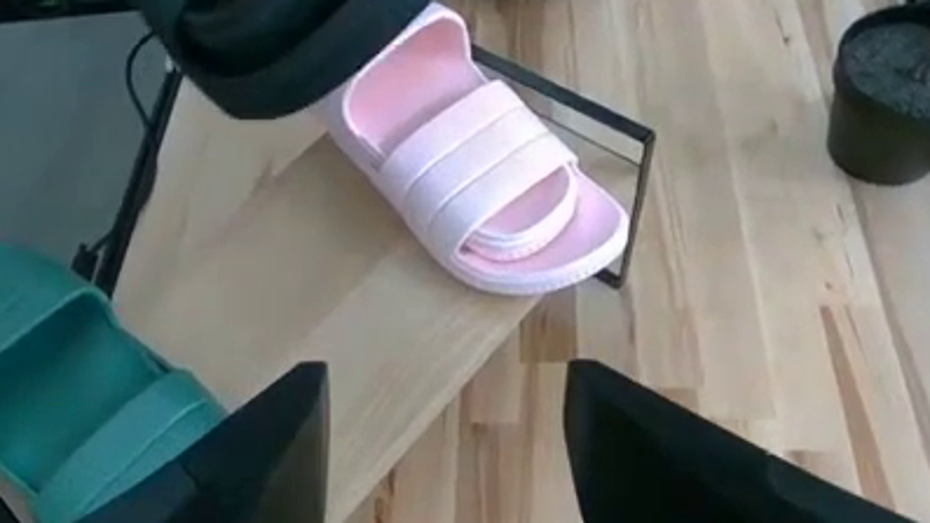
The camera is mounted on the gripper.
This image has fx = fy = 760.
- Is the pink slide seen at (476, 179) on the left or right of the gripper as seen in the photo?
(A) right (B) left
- (A) right
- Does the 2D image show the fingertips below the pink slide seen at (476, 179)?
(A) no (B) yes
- (B) yes
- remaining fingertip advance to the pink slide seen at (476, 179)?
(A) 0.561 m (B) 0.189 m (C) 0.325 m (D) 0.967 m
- (C) 0.325 m
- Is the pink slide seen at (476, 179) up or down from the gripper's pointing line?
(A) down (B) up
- (A) down
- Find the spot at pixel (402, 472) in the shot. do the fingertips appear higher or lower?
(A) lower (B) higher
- (B) higher
